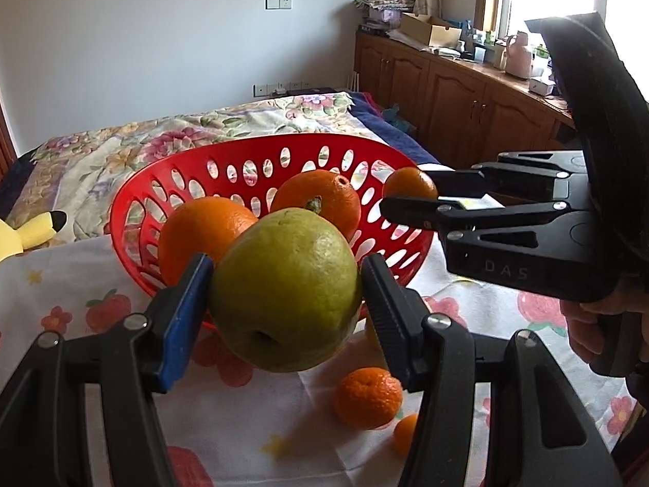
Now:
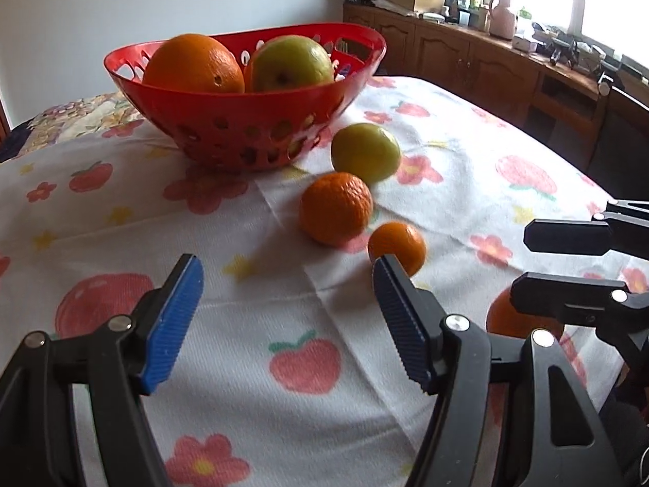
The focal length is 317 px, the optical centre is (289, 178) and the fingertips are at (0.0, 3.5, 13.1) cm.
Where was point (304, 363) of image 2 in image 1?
out of view
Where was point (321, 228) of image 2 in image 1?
[354, 422]
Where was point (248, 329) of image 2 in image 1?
out of view
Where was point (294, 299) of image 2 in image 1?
[327, 476]
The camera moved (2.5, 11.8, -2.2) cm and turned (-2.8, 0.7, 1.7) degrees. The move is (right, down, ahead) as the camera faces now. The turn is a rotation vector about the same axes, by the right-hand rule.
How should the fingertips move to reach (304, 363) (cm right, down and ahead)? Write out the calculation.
Match in image 1: out of view, so can't triangulate
Depth by eye ≈ 13.5 cm
Right of the camera ≈ 0.7 cm
Down from the camera ≈ 8.9 cm
From the fingertips = (right, down, depth) − fingertips = (0.7, 8.9, 13.5) − (0.0, 3.5, 13.1) = (0.7, 5.4, 0.4) cm
Is that point where the fingertips would close? no
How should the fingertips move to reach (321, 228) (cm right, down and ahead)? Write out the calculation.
Match in image 1: (354, 422)
Lens distortion: too large to triangulate
Depth by eye ≈ 18.4 cm
Right of the camera = (x − centre x) × depth ÷ focal length = (321 − 289) × 18.4 ÷ 317 = 1.9 cm
Down from the camera = (y − centre y) × depth ÷ focal length = (228 − 178) × 18.4 ÷ 317 = 2.9 cm
From the fingertips = (right, down, depth) − fingertips = (1.9, 2.9, 18.4) − (0.0, 3.5, 13.1) = (1.9, -0.6, 5.3) cm
Is that point where the fingertips would close? no
